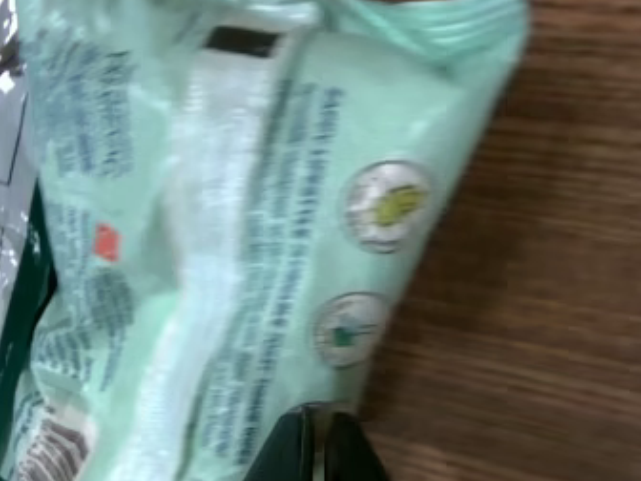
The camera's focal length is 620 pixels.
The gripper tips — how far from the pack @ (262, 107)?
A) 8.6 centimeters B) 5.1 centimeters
B)
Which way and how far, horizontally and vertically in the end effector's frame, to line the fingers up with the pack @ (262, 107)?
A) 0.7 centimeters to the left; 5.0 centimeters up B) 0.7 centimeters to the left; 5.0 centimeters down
A)
